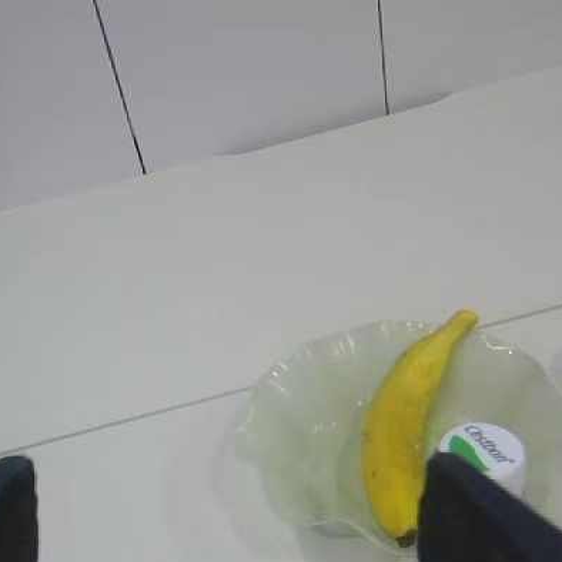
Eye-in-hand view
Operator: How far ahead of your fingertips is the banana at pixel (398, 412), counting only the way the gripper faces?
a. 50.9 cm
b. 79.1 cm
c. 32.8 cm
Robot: c. 32.8 cm
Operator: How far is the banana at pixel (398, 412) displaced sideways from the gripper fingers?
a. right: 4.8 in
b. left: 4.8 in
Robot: a. right: 4.8 in
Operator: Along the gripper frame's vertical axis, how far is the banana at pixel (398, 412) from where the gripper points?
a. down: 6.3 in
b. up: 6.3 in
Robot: a. down: 6.3 in
